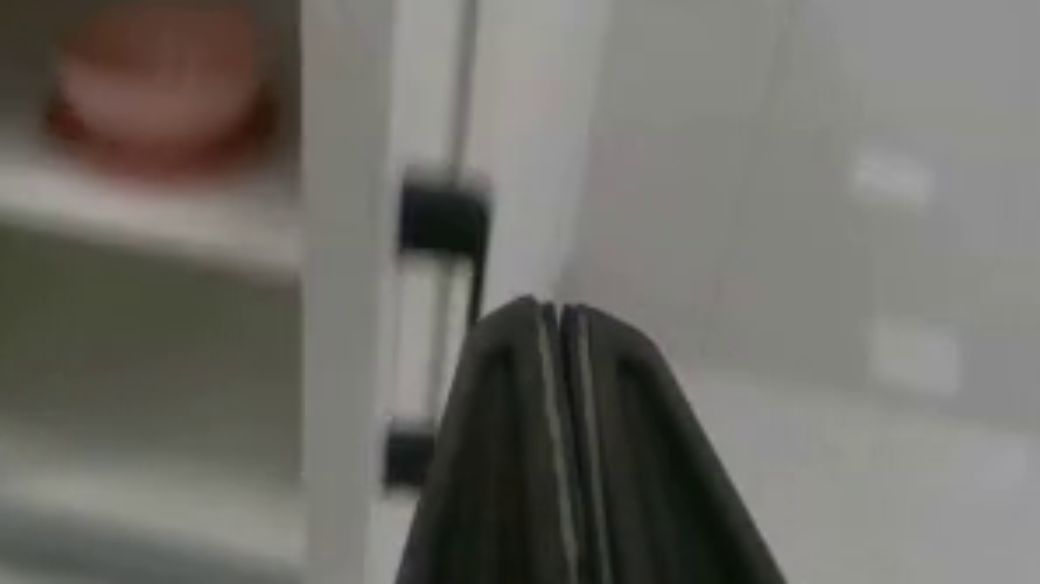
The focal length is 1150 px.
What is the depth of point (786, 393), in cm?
131.5
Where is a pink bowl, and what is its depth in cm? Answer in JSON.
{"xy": [120, 82], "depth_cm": 75.4}
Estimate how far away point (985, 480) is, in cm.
122.8
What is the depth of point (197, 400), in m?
1.017
